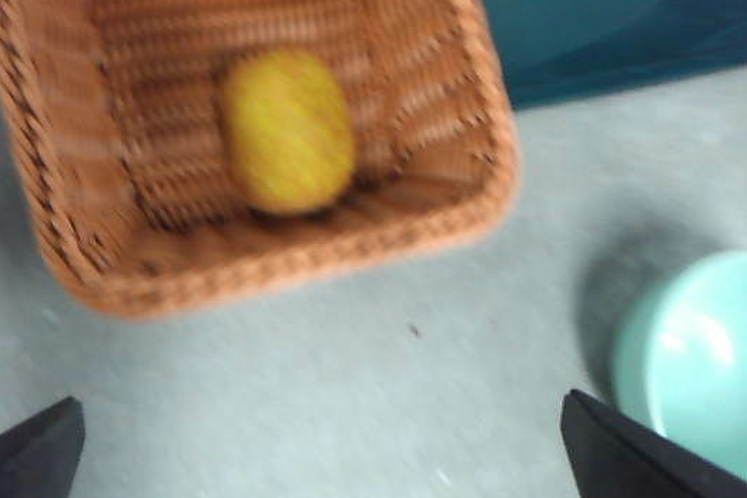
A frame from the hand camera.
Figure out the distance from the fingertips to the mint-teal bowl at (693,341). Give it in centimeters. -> 31.6 centimeters
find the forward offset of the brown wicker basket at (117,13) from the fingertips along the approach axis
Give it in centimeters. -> 21.1 centimeters
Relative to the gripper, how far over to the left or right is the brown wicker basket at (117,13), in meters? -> 0.096 meters left
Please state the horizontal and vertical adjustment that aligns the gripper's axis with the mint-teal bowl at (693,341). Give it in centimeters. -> 20.4 centimeters right and 10.1 centimeters down
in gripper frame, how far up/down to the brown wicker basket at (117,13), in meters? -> 0.071 meters up
